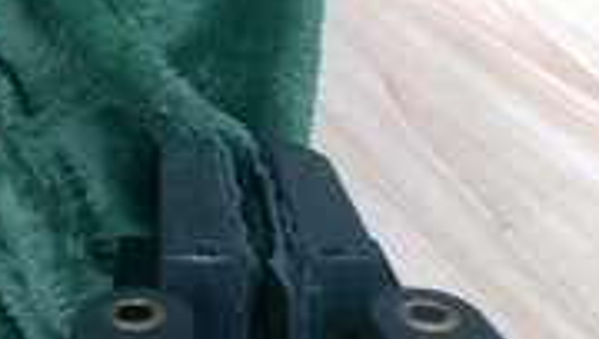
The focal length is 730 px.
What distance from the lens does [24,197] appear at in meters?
0.111

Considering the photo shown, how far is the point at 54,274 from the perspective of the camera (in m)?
0.106

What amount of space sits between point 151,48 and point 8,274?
0.171 ft

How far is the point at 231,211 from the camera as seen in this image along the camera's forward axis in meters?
0.086

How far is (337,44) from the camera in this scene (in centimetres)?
24.9

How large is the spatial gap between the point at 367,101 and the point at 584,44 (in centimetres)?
8.0

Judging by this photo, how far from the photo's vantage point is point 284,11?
117 mm

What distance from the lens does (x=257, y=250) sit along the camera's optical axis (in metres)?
0.093

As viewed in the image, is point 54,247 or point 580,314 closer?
point 54,247

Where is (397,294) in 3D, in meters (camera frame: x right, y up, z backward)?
(0.010, -0.013, -0.076)

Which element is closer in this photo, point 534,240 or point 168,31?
point 168,31

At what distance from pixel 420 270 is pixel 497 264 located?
2.2 cm

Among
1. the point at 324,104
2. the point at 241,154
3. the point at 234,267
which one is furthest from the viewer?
the point at 324,104

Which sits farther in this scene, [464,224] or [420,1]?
[420,1]

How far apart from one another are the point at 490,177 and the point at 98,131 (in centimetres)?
14.5

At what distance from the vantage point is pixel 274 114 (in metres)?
0.113

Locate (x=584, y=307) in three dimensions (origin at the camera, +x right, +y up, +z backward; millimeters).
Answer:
(77, -38, -217)

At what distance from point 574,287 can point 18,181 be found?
6.47 inches

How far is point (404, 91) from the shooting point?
243 mm

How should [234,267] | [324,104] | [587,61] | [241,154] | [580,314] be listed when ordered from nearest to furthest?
[234,267] < [241,154] < [580,314] < [324,104] < [587,61]

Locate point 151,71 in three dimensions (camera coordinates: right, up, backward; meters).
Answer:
(-0.022, 0.014, -0.104)

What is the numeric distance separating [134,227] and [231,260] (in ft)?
0.126

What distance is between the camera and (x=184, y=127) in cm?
10.4
